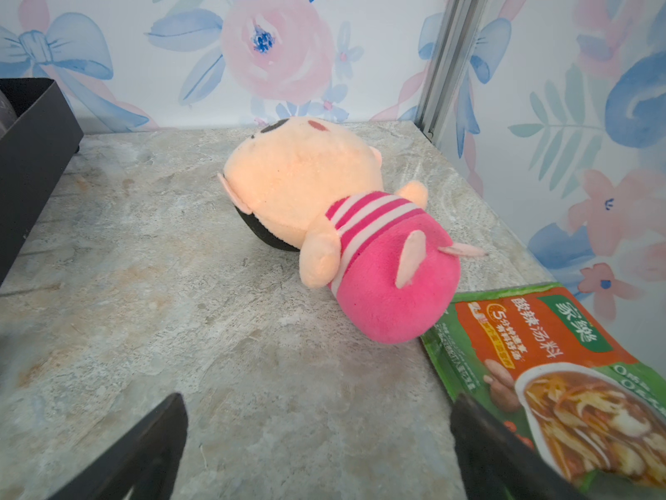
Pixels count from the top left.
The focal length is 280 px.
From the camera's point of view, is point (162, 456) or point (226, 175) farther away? point (226, 175)
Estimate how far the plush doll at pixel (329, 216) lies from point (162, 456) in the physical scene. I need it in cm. 13.9
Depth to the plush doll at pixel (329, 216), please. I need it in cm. 18.2
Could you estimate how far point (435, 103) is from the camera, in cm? 43.1
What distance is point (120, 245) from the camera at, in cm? 23.5
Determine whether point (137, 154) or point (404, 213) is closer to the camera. point (404, 213)
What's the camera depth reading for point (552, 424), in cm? 16.2
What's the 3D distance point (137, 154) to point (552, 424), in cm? 44.3
